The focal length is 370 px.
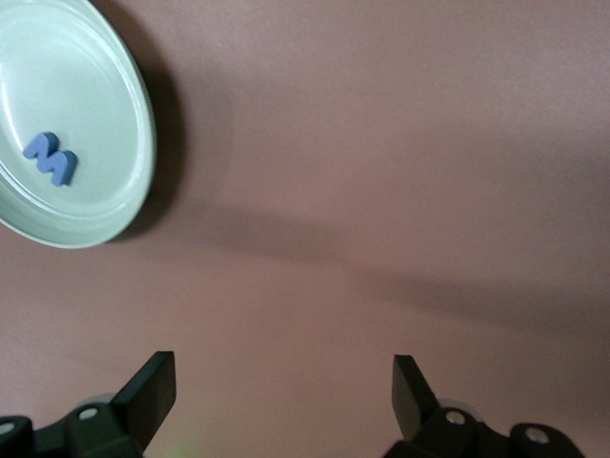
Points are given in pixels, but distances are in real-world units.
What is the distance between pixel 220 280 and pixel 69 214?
5.50 inches

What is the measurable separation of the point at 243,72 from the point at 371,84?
0.09 meters

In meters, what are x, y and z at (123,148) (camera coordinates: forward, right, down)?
(0.280, -0.141, -0.065)

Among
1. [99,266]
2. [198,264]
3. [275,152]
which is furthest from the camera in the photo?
[99,266]

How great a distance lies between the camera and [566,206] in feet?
0.77

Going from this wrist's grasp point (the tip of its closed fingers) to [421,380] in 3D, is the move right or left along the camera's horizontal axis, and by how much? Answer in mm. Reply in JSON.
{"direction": "right", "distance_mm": 50}

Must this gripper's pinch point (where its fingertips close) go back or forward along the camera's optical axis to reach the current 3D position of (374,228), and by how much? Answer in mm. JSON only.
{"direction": "forward", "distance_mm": 102}

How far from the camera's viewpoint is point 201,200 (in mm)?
287

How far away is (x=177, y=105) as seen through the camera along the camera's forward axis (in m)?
0.26

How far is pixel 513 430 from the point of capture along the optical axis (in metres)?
0.10

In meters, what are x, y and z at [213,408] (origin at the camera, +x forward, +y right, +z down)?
(0.372, -0.095, 0.178)

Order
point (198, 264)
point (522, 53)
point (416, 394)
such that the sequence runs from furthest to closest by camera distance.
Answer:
1. point (198, 264)
2. point (522, 53)
3. point (416, 394)

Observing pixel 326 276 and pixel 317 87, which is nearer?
pixel 317 87

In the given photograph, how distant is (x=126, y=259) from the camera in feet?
1.06

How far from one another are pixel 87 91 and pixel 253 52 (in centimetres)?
13.2

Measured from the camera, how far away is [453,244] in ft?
0.85

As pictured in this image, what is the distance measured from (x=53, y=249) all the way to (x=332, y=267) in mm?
261

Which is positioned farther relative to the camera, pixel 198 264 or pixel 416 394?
pixel 198 264

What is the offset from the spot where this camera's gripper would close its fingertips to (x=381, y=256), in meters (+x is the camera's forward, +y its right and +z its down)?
(0.108, 0.065, -0.045)

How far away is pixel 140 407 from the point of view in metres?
0.12

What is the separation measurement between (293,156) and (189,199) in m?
0.09

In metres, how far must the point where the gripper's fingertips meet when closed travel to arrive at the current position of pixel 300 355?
0.16

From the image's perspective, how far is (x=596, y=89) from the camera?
0.684 ft

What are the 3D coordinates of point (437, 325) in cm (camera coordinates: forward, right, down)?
(28.4, 10.0, 7.1)

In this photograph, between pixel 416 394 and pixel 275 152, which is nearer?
pixel 416 394

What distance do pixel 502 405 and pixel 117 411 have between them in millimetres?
298

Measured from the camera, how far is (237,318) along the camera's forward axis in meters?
0.32
